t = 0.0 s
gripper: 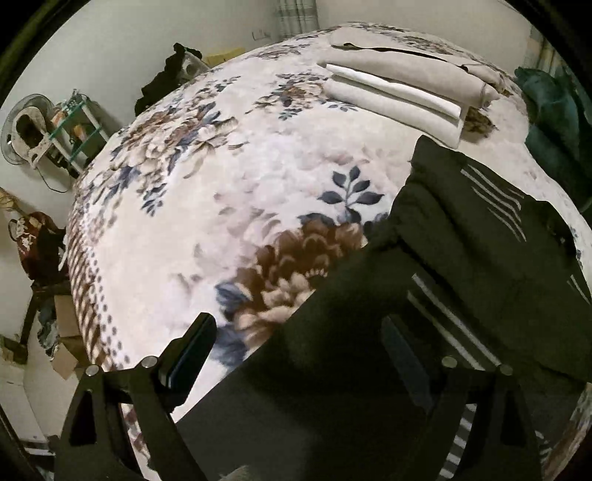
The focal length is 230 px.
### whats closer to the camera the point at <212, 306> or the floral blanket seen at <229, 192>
The point at <212, 306>.

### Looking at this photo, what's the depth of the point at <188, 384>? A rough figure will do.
0.07 m.

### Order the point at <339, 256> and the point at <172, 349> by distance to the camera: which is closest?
The point at <172, 349>.

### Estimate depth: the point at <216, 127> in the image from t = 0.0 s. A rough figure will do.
0.34 m.

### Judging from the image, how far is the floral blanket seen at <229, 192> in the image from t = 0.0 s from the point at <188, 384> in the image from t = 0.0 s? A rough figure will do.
0.23 m.

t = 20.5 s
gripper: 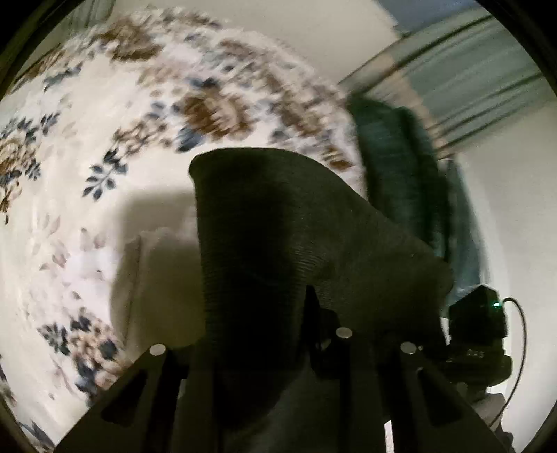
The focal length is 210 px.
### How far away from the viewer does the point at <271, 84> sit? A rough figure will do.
0.48 m.

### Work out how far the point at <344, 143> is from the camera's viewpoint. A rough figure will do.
0.60 m.

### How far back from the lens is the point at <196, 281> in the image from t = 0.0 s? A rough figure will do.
0.22 m.

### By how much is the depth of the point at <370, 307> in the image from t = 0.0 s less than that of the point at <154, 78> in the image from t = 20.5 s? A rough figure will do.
0.09 m.

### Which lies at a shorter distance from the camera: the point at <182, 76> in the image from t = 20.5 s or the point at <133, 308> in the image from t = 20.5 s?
The point at <133, 308> in the image from t = 20.5 s.

